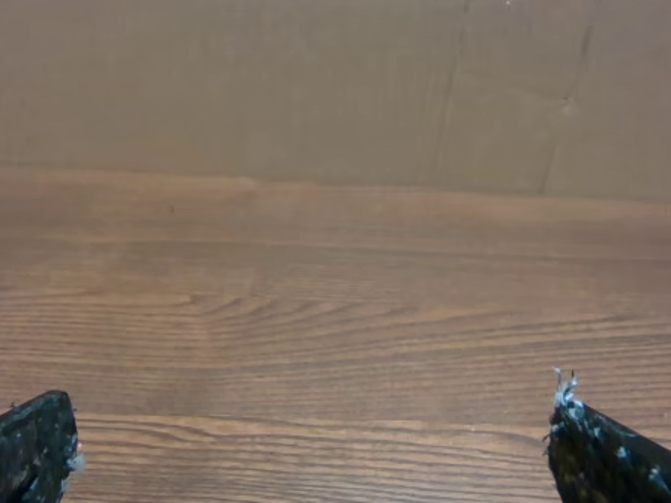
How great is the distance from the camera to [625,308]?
1.402ft

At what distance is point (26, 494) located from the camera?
0.080 m

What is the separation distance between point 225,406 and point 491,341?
0.665ft

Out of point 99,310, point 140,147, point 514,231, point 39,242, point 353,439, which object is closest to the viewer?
point 353,439

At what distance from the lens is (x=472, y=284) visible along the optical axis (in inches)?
17.32

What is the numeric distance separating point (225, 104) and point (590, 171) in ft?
1.508

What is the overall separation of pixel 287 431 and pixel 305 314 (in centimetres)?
11.2

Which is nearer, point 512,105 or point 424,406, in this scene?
point 424,406

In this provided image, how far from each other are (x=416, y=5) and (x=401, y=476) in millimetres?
464

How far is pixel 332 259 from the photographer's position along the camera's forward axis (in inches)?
18.05

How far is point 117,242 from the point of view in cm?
45.2

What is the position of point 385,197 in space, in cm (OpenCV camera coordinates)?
(5.8, -6.4, 58.4)

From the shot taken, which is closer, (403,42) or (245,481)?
(245,481)

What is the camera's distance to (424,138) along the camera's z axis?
59.2cm

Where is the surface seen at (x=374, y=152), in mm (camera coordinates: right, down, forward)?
(47, -121, 597)

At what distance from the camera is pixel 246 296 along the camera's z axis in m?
0.398

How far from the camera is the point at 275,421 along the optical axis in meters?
0.296

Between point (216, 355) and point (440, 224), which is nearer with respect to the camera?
point (216, 355)

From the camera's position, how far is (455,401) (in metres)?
0.322

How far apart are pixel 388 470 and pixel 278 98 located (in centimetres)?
42.4

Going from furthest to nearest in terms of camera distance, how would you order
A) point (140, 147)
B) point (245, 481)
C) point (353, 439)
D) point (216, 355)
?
point (140, 147), point (216, 355), point (353, 439), point (245, 481)

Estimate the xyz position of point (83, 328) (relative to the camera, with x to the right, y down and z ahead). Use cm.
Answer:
(-18.5, 5.6, 35.0)

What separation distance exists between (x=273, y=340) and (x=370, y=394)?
82 millimetres
